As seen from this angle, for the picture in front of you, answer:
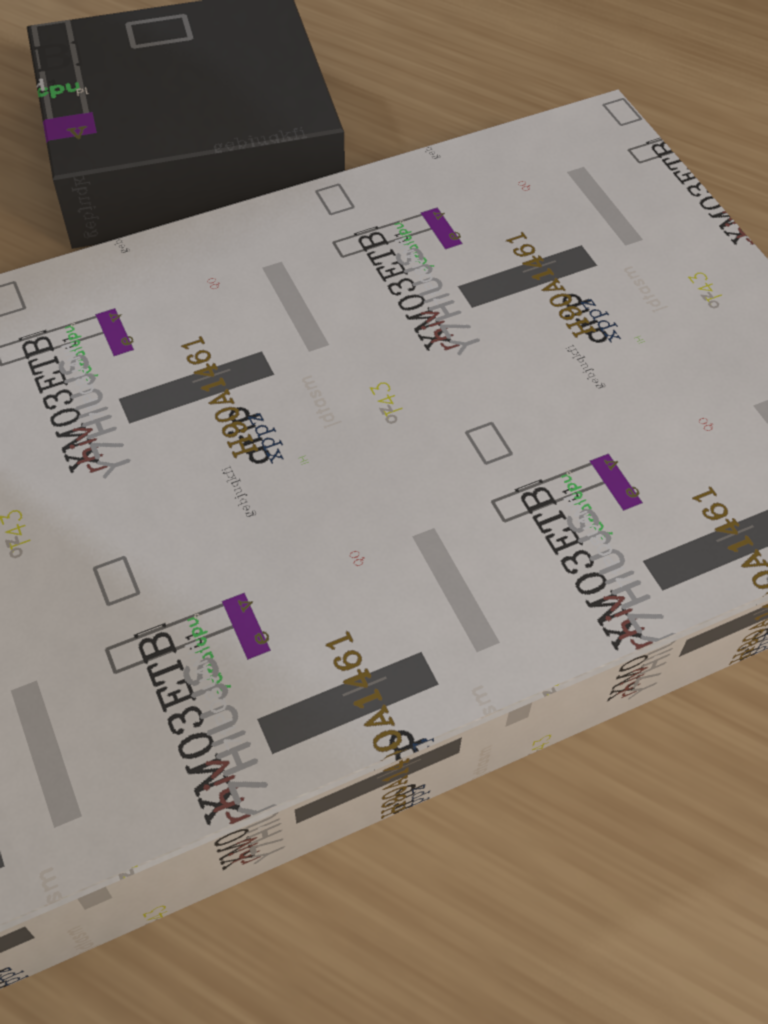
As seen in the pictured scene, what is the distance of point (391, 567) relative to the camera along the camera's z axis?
0.263 metres

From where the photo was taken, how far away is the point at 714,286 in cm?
31.1

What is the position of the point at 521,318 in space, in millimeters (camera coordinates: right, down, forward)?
(35, -49, 304)

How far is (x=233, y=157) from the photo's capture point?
0.348 meters

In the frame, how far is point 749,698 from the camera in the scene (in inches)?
11.10

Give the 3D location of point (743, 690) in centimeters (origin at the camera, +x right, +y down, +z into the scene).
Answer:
(8.4, 4.2, 28.3)

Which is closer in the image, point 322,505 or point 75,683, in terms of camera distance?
point 75,683

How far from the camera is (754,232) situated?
1.208 ft

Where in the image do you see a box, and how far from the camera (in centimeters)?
[180,112], 35.3 centimeters

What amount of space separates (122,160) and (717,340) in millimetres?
172

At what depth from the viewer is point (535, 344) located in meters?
0.299

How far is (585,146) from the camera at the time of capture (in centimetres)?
34.1

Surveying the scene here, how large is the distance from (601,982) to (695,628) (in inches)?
2.96

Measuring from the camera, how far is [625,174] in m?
0.334

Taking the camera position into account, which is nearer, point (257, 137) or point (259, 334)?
point (259, 334)

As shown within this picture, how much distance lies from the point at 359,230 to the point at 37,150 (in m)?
0.128

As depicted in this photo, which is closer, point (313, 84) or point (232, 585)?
point (232, 585)
